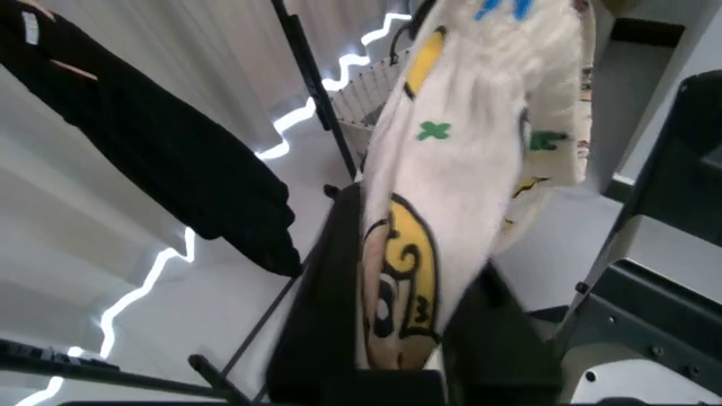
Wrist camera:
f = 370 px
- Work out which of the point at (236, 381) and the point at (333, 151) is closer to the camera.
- the point at (236, 381)
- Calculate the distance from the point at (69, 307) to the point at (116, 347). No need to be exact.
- 203 mm
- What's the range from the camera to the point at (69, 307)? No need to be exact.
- 1186 mm
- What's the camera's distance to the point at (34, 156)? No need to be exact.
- 948 mm
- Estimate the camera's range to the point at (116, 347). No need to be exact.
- 1239 mm
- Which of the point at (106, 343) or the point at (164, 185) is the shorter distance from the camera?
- the point at (164, 185)
